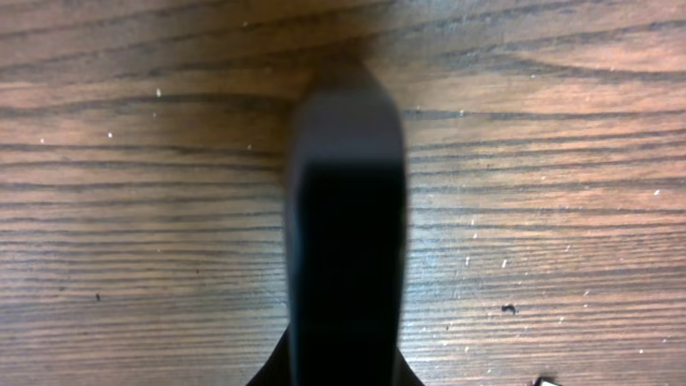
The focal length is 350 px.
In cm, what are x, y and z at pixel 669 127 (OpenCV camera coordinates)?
(8.9, -1.8, 9.5)

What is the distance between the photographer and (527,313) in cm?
12.7

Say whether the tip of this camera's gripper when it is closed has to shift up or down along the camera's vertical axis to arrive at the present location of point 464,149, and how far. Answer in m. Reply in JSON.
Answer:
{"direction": "up", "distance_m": 0.046}

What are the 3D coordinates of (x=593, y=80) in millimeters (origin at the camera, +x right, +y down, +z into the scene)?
(64, -29, 89)

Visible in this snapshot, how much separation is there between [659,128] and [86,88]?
0.153 metres

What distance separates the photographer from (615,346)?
0.136 m

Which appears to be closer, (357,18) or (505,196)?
(357,18)

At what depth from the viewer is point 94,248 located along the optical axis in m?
0.111

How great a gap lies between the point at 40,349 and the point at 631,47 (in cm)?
21.5

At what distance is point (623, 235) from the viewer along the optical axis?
111 mm

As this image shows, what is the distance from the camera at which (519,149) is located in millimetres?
97

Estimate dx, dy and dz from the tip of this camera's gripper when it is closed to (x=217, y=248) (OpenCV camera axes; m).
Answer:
(-0.040, -0.016, 0.016)

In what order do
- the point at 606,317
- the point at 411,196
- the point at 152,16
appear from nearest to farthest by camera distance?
the point at 152,16, the point at 411,196, the point at 606,317

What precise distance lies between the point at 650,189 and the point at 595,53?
0.158 feet

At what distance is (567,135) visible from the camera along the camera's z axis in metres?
0.095

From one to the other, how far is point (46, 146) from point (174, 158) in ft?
0.114

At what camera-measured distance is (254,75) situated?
0.087 m

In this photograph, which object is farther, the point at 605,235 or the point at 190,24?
the point at 605,235

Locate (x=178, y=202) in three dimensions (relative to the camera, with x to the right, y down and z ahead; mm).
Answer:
(-49, 2, 103)

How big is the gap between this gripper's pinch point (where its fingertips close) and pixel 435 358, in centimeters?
6.4

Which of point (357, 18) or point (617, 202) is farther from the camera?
point (617, 202)

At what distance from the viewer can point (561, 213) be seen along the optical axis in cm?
10.7

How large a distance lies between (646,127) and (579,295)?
0.062m

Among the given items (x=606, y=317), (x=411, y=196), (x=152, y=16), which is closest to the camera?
(x=152, y=16)

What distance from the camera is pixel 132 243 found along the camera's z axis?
11.0 cm

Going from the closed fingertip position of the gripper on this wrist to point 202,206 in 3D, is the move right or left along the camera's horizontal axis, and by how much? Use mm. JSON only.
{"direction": "left", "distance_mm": 41}
